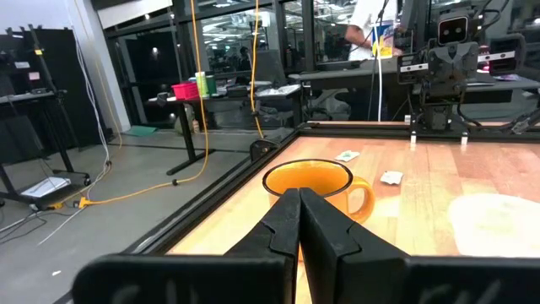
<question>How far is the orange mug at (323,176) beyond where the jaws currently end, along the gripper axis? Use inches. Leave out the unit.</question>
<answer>10.0</answer>
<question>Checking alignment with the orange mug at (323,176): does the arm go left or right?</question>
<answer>right</answer>
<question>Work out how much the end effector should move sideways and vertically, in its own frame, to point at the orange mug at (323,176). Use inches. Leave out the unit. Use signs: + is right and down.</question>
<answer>2.4, 4.1</answer>
